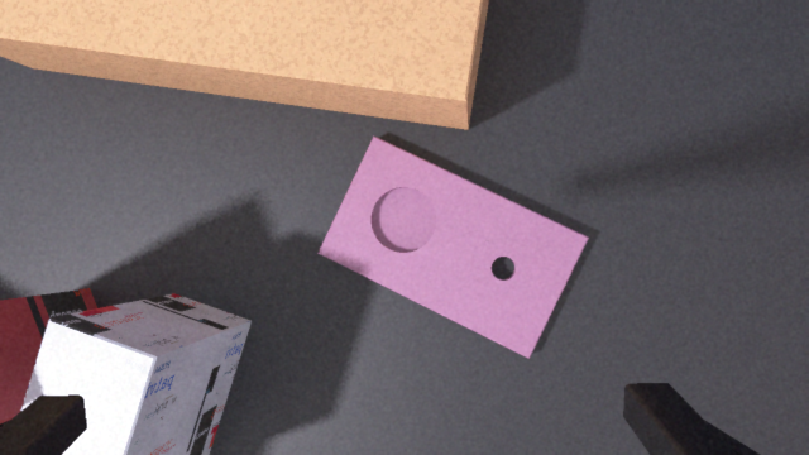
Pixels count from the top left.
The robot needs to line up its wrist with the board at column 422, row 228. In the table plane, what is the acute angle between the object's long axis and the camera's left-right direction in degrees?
about 26°
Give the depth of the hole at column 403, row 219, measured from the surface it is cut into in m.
about 0.004 meters
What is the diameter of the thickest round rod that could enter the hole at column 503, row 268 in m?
about 0.010 meters
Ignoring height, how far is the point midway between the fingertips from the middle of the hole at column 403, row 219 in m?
about 0.041 meters
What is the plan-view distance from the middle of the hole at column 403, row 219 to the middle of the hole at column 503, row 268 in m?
about 0.047 meters
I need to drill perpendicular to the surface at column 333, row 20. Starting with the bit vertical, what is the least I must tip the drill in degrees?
about 0°
